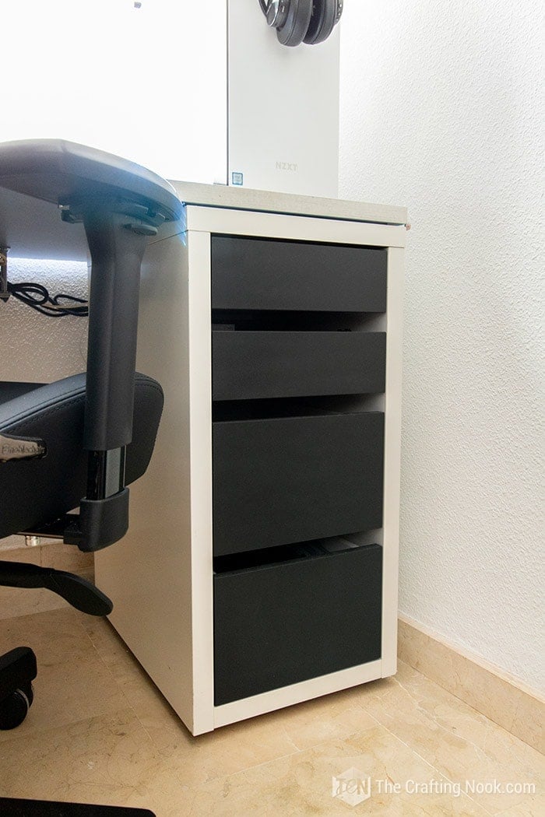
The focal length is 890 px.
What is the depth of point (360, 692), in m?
1.396
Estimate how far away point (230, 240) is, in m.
1.228
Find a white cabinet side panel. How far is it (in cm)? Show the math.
Pixel: (161, 496)
Endpoints: (165, 240), (181, 717)
Size in the image = sqrt((181 - 165)**2 + (717 - 240)**2) = 477 px
True size ~ 71.1 cm
Distance = focal length * true size / size in the image = 890 * 71.1 / 477 = 132.7 cm
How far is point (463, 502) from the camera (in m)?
1.398
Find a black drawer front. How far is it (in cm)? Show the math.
Pixel: (297, 276)
Endpoints: (212, 271), (385, 281)
Size in the image = sqrt((385 - 212)**2 + (281 - 271)**2) = 173 px
True size ~ 25.0 cm
Distance = focal length * true size / size in the image = 890 * 25.0 / 173 = 128.6 cm
